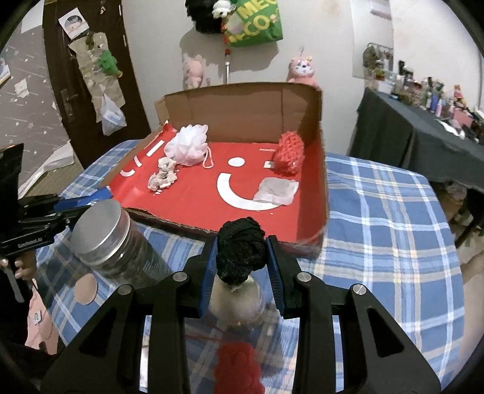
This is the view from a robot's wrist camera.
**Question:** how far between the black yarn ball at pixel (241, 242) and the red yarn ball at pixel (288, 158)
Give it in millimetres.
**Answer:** 216 millimetres.

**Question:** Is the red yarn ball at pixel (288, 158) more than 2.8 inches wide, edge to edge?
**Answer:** No.

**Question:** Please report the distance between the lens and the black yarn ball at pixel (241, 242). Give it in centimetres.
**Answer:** 11 centimetres.

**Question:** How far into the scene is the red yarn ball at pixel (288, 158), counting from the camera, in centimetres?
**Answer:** 29 centimetres.

